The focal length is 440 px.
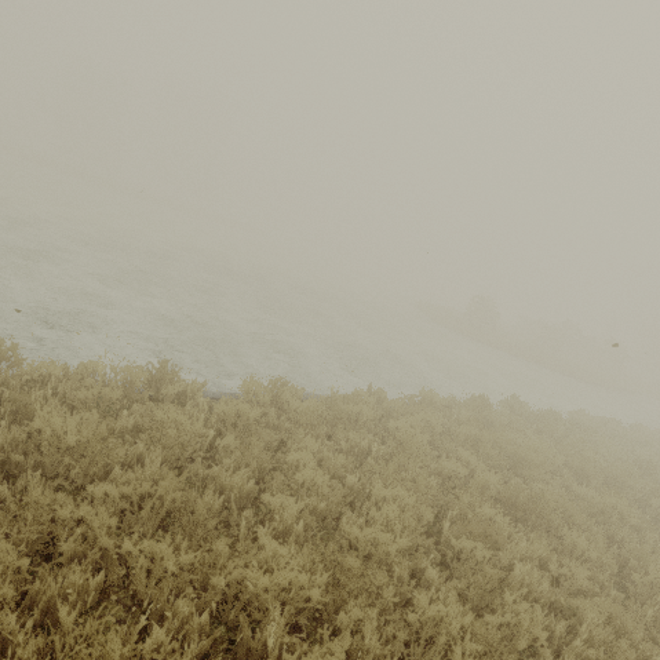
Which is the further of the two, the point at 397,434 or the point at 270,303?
the point at 270,303

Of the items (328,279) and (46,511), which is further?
(328,279)

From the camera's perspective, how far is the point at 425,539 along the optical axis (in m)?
5.13

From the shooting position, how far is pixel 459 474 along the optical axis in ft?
22.5

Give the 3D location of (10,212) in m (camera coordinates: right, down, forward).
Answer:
(-12.46, -4.50, 17.61)

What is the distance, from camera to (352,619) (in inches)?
136

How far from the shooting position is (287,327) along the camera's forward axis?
14724 mm

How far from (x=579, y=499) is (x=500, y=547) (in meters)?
3.67

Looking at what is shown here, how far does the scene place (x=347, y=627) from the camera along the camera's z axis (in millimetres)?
3368

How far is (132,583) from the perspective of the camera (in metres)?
3.49

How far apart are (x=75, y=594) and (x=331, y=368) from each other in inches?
360

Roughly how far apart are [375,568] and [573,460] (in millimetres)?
6914

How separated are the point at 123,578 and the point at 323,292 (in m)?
23.1

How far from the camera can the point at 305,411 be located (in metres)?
6.57

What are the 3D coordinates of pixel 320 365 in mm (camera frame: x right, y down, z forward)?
(-258, 994, 11775)

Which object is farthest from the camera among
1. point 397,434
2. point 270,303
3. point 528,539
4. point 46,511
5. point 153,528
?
point 270,303

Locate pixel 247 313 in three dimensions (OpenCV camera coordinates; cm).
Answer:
(-273, -50, 1468)

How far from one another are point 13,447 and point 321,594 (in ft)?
10.8

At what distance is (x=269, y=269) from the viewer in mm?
28329

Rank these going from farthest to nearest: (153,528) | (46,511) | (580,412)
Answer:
(580,412) → (153,528) → (46,511)

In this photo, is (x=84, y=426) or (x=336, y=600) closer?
(x=336, y=600)

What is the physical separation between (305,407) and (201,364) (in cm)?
298
